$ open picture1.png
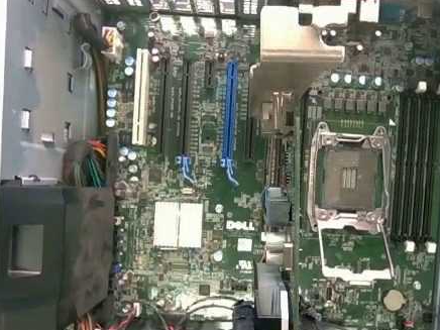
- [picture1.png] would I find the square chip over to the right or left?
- right
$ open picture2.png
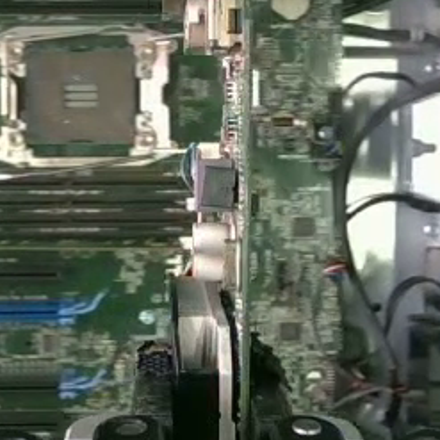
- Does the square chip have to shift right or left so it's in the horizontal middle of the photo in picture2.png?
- right
